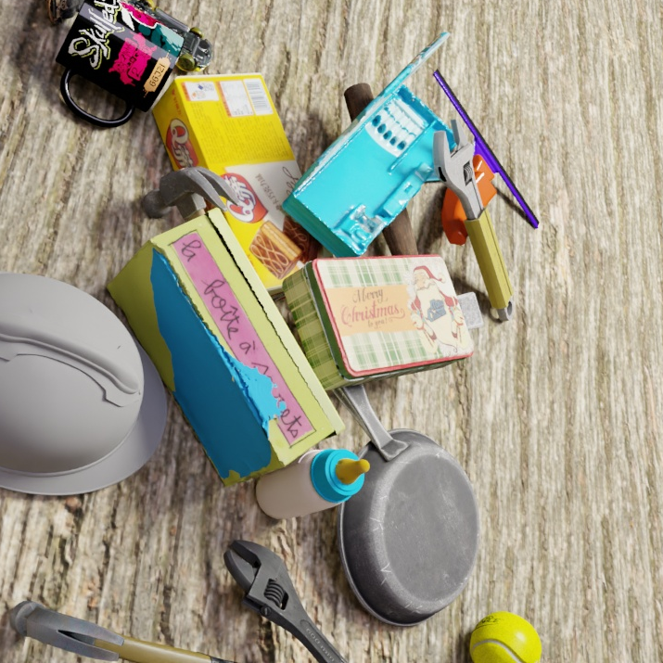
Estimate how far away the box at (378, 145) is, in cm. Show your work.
Edges: (448, 32), (283, 207)
True span across the line of sight ≈ 23.7 cm
Span in pixels = sqrt((448 - 283)^2 + (207 - 32)^2) = 241 px
Focal length ≈ 850 px
Depth = focal length * true span / span in pixels = 850 * 23.7 / 241 = 83.6 cm
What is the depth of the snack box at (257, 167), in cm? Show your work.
Edges: (192, 74), (277, 292)
True span across the line of sight ≈ 23.5 cm
Span in pixels = sqrt((277 - 192)^2 + (292 - 74)^2) = 234 px
Depth = focal length * true span / span in pixels = 850 * 23.5 / 234 = 85.4 cm
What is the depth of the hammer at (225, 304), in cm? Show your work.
Edges: (161, 178), (313, 429)
True span across the line of sight ≈ 27.2 cm
Span in pixels = sqrt((313 - 161)^2 + (429 - 178)^2) = 293 px
Depth = focal length * true span / span in pixels = 850 * 27.2 / 293 = 78.9 cm
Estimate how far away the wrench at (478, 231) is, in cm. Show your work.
Edges: (452, 121), (504, 321)
True span across the line of sight ≈ 23.0 cm
Span in pixels = sqrt((504 - 452)^2 + (321 - 121)^2) = 207 px
Depth = focal length * true span / span in pixels = 850 * 23.0 / 207 = 94.4 cm
